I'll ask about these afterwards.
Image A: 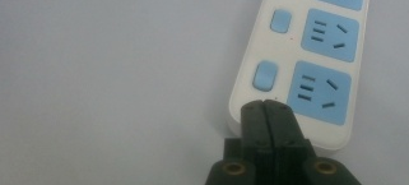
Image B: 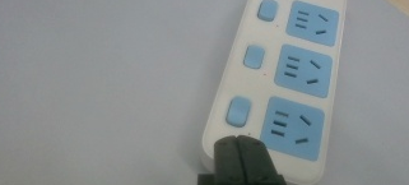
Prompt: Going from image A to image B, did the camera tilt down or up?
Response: up

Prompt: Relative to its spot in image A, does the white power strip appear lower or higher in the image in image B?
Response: lower

